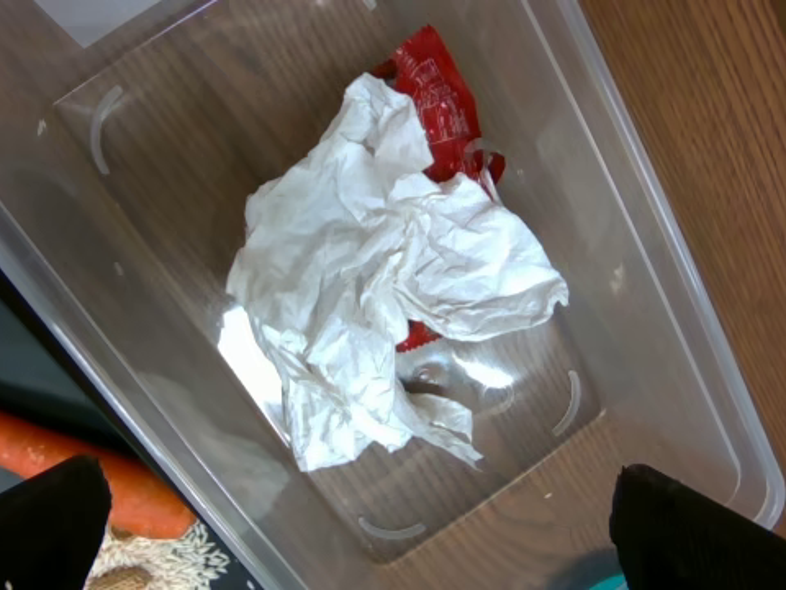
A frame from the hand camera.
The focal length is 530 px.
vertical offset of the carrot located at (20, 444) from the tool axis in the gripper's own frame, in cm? Down 8.6 centimetres.
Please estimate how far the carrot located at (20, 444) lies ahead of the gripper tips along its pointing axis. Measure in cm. 10.5 centimetres.
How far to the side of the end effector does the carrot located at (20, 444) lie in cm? Left 14.8 centimetres.
